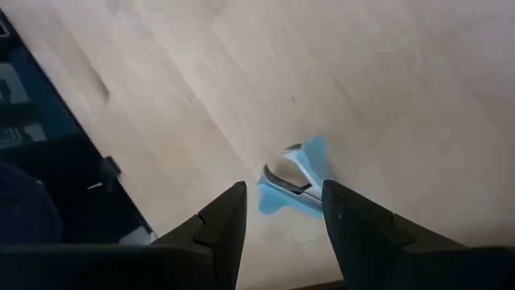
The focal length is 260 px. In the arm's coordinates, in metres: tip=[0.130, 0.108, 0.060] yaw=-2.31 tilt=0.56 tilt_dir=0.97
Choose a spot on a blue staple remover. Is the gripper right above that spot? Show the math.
Blue staple remover: pixel (316, 159)
Going straight down, the gripper lands at: (332, 139)
Error right in the image ≈ -0.004 m
Error up in the image ≈ -0.010 m
Image right, in the arm's axes = (cos(yaw), sin(yaw)) = (cos(-2.31), sin(-2.31)) = (-0.674, -0.739)
Image up, in the arm's axes = (-sin(yaw), cos(yaw)) = (0.739, -0.674)
Move = error right × image right + error up × image up = -0.004 × (-0.674, -0.739) + (-0.010) × (0.739, -0.674) = (-0.005, 0.010) m
New position = tip + move = (0.130, 0.108) + (-0.005, 0.010) = (0.125, 0.118) m
Length of the move = √((-0.005)² + 0.010²) = 0.011 m
Lined up (within 0.02 m)? 0.011 < 0.02, so yes
